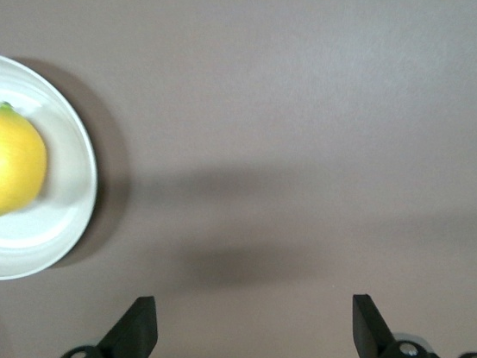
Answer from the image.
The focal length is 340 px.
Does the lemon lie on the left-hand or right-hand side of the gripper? left
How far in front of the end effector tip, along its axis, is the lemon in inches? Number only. 4.3
